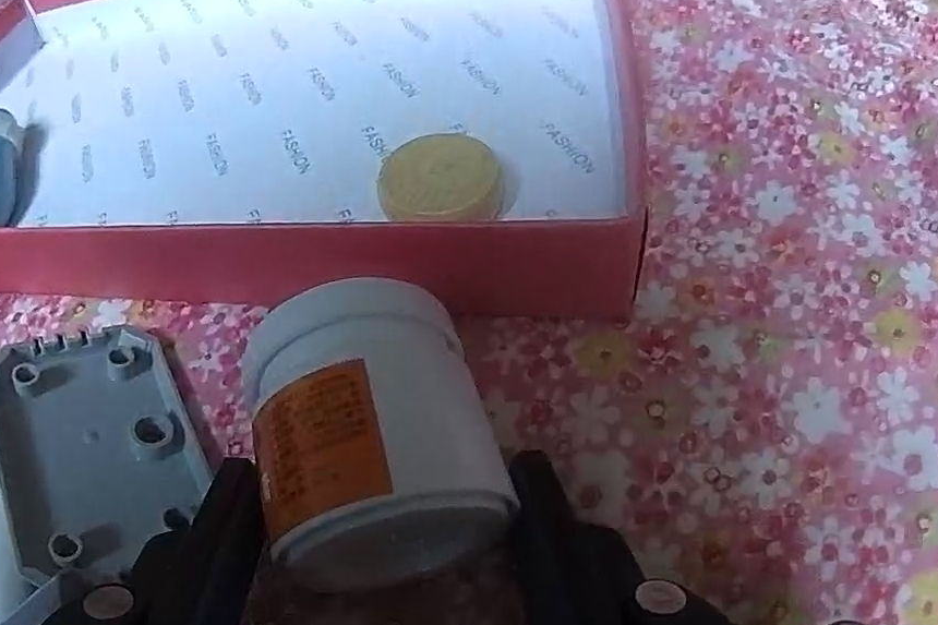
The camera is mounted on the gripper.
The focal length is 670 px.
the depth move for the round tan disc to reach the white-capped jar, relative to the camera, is closer
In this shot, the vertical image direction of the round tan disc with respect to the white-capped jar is up.
